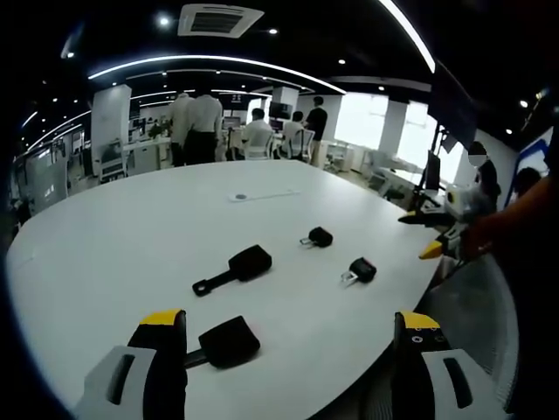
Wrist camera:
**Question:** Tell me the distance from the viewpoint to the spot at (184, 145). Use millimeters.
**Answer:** 1813 millimeters.

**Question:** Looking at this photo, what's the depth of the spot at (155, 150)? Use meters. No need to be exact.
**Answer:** 2.33 meters.

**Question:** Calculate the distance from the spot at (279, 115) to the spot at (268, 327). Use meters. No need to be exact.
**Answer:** 4.07 meters.

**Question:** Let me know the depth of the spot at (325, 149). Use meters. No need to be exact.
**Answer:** 3.88 meters.

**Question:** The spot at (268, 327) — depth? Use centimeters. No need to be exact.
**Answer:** 25 centimeters.

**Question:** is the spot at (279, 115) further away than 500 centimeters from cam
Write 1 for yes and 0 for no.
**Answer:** 0

